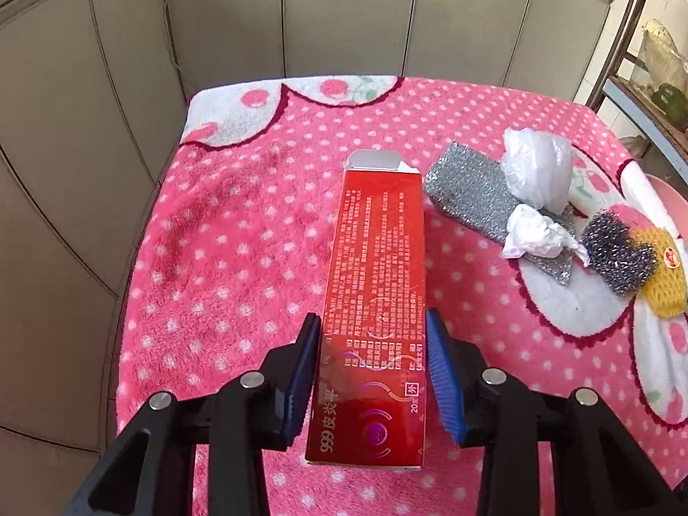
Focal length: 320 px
Estimate the red carton's real width, not how big it looks in the image. Report lengths in centimetres.
=> The red carton: about 3.8 centimetres.
how far apart the pink blanket near <231, 265> and the red carton near <369, 393>
Report lengths in centimetres.
=> They're about 12.1 centimetres apart.
What's the depth to the pink blanket (centimetres)?
=> The pink blanket sits about 17.8 centimetres away.
